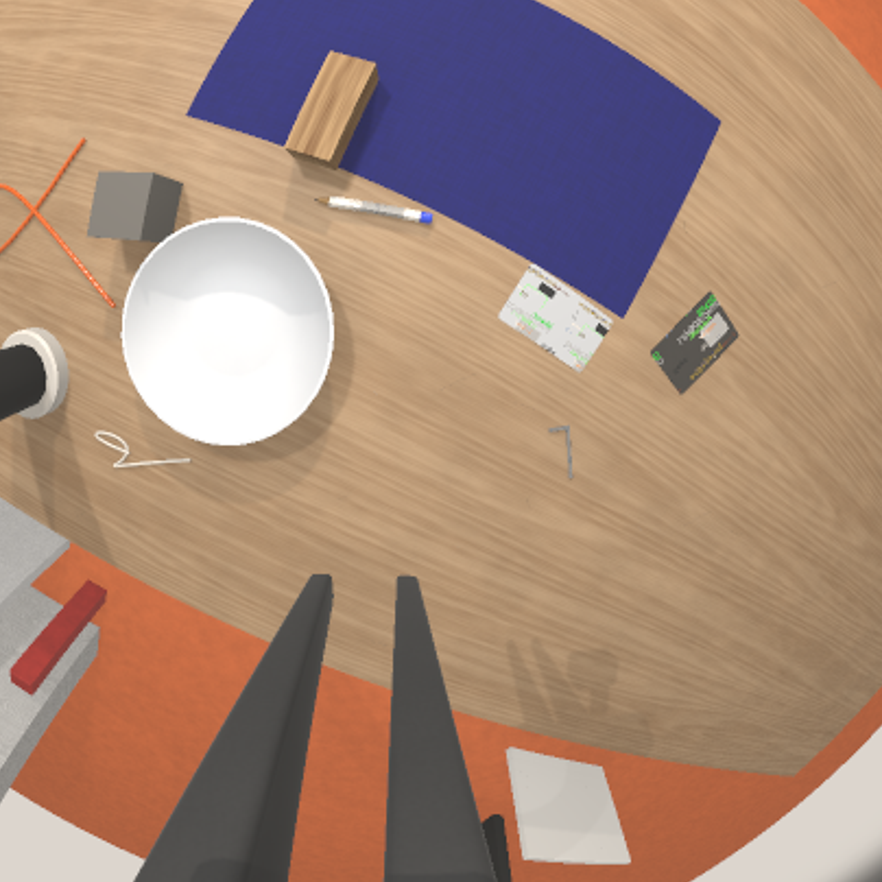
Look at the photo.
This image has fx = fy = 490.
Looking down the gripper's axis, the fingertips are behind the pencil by 30 centimeters.
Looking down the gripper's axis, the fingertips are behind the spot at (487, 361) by 30 centimeters.
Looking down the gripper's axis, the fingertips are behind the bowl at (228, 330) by 30 centimeters.
